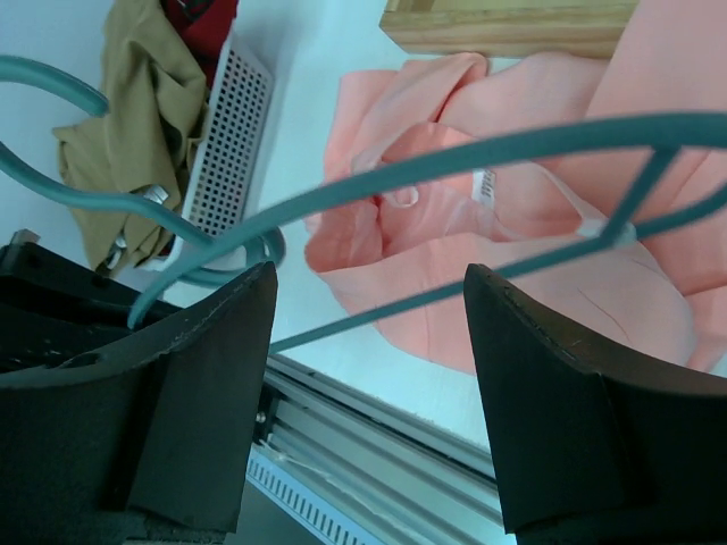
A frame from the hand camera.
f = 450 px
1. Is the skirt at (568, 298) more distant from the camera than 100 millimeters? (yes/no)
Yes
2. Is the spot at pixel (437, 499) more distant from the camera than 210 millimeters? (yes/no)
Yes
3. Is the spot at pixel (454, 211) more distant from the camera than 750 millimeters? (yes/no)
No
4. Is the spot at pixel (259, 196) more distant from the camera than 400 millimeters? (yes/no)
Yes
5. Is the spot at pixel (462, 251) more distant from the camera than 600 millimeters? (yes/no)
No
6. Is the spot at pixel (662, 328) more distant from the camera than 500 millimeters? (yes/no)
No
